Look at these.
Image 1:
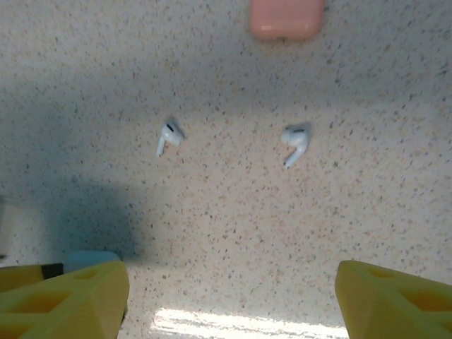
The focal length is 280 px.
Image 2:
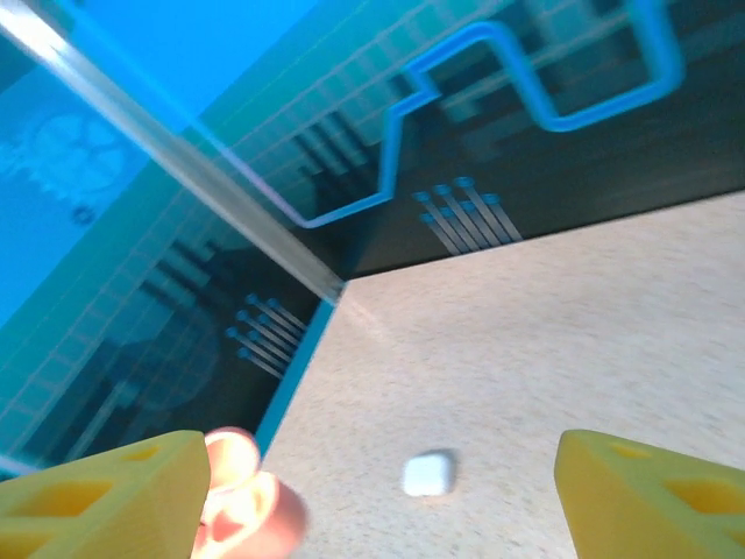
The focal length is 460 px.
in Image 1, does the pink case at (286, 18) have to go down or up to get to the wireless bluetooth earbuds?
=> Down
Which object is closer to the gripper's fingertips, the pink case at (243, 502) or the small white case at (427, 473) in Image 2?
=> The pink case
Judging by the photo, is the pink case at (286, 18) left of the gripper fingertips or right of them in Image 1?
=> Right
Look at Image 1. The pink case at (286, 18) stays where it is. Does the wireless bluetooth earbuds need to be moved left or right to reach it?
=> Right
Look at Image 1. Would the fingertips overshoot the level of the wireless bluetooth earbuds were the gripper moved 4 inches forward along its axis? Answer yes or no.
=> No
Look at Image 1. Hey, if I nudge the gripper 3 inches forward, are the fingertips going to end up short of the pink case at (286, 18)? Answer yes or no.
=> Yes
